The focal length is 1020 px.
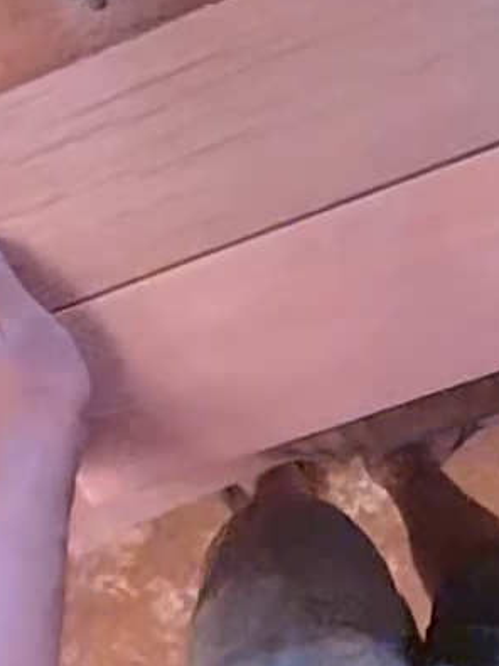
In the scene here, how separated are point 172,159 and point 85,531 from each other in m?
1.098

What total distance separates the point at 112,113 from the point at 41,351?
12.3 centimetres

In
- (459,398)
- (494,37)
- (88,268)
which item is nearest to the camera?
(494,37)

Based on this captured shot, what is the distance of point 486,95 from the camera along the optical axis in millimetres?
490

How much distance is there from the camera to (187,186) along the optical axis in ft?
1.725

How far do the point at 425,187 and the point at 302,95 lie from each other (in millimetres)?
79

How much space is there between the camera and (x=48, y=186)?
52.2 centimetres

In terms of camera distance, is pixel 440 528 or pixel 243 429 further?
pixel 440 528

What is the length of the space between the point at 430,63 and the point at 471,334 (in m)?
0.147

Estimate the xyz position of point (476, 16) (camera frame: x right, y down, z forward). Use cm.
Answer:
(11.0, -15.4, 47.5)

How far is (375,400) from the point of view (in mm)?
560

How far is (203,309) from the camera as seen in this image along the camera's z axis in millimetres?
547

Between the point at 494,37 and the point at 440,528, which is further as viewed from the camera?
the point at 440,528

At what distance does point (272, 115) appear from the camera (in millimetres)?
510

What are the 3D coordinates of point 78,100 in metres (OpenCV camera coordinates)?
(-0.085, -0.117, 0.509)

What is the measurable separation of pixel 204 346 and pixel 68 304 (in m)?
0.075

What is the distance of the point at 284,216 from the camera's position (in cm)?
52.9

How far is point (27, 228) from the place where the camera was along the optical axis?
0.529 m

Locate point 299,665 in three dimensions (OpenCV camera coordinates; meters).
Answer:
(0.031, 0.194, 0.621)

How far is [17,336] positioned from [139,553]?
1.077 meters

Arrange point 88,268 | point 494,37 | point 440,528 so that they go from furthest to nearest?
point 440,528 → point 88,268 → point 494,37

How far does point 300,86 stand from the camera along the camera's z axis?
0.503m

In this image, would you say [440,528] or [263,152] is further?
[440,528]
